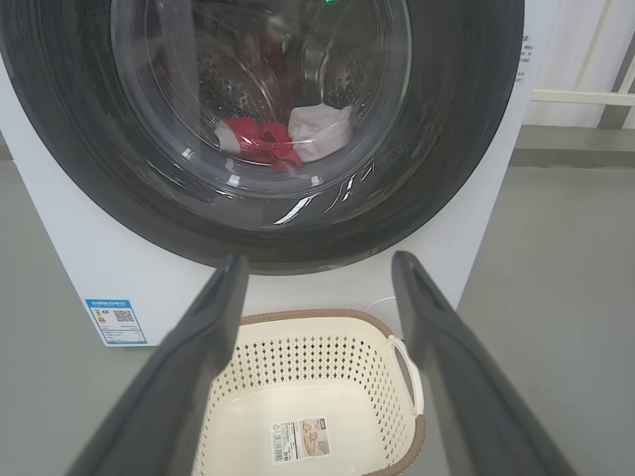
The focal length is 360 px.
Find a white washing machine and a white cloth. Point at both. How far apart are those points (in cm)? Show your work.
White washing machine: pixel (153, 51), depth ≈ 39.9 cm
White cloth: pixel (321, 123), depth ≈ 48.6 cm
Gap in the image plane ≈ 19.8 cm
Depth gap = 48.6 - 39.9 = 8.7 cm
Total distance = √(gap in the image plane² + depth gap²) = √(19.8² + 8.7²) = 21.6 cm
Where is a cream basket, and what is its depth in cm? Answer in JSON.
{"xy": [314, 369], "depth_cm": 55.0}
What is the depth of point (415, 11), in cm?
33.0
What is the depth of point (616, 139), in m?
1.258
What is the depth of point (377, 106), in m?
0.422
